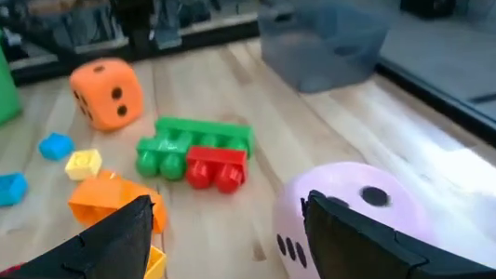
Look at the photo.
Rotate this picture by 180°. Which side is the pink die at (354, 184) on relative to the small yellow brick at (83, 166), left or right? -> left
Seen from the camera, does reaching the pink die at (354, 184) from its right put the hand between the small yellow brick at (83, 166) and the pink die at (354, 184)? -> no
Would a student be correct in claiming the camera is closer to the pink die at (354, 184) than to the small yellow brick at (83, 166)? -> yes
